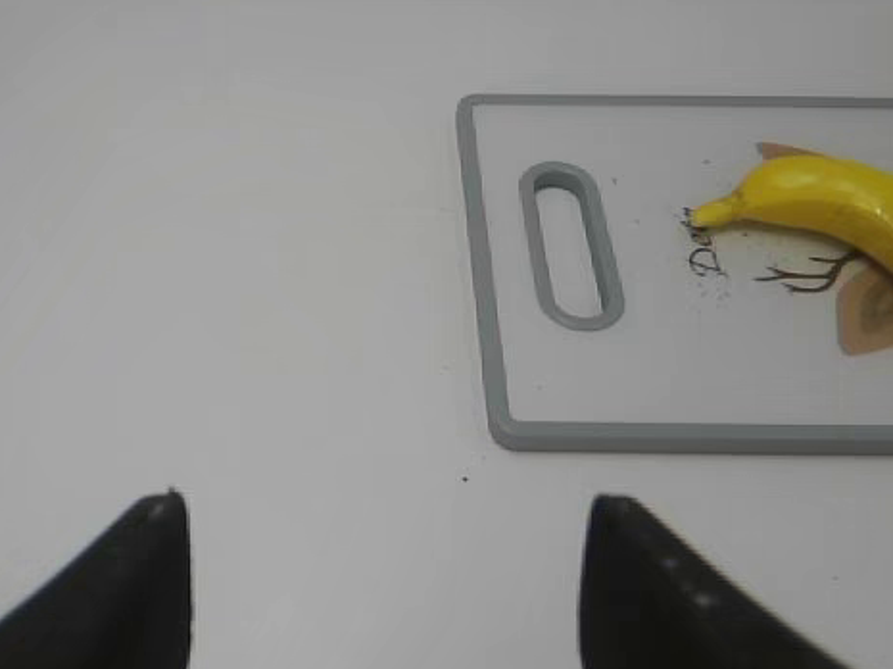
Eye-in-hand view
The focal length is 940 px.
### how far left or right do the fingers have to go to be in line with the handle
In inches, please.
3.7 to the right

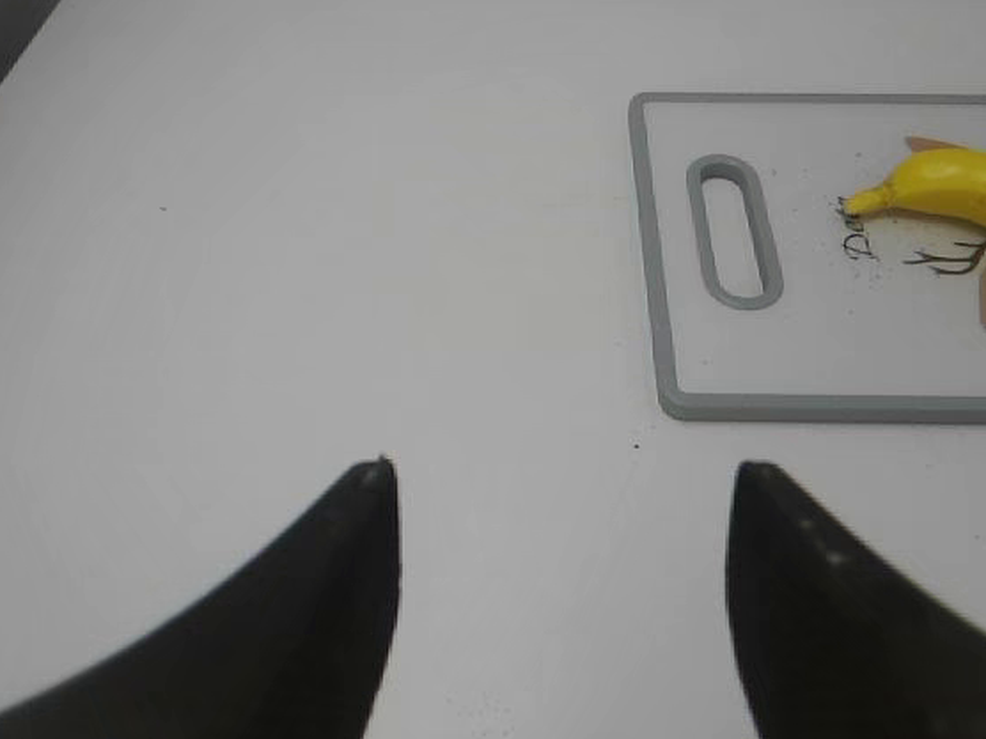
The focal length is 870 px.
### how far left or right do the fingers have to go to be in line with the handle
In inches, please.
3.7 to the right

